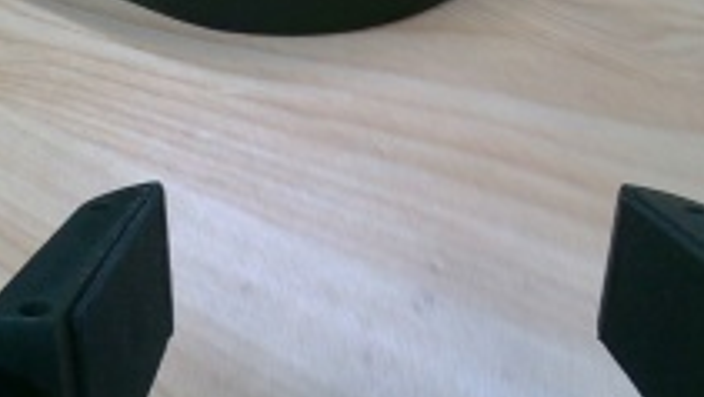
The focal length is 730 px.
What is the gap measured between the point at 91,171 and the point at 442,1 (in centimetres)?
10.8

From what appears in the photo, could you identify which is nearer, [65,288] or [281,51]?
[65,288]

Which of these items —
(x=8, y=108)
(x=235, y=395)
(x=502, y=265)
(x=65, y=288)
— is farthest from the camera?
(x=8, y=108)

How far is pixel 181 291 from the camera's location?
151 millimetres

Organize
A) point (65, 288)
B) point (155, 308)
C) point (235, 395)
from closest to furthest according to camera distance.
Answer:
point (65, 288) → point (155, 308) → point (235, 395)

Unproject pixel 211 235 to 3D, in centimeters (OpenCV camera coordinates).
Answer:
(-3.1, 0.8, 16.0)

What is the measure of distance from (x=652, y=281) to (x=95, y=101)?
14.0cm

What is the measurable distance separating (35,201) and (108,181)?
1.7cm

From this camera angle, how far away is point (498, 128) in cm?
18.2

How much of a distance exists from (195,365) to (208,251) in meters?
0.03

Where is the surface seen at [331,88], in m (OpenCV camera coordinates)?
(-0.005, -0.028, 0.187)

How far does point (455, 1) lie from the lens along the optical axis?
209mm

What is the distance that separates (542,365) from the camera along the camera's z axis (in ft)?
0.48

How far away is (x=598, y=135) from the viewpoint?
18.2 centimetres

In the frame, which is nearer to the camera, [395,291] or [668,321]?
[668,321]

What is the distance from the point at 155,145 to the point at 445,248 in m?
0.07

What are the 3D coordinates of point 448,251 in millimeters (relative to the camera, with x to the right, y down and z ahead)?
(21, 12, 160)

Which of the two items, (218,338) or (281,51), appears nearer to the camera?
(218,338)

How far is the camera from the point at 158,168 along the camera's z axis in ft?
0.56

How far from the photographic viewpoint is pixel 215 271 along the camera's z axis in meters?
0.15

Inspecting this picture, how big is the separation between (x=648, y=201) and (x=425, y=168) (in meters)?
0.08

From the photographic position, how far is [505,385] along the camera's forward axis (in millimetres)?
142

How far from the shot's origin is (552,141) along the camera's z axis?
0.18 m
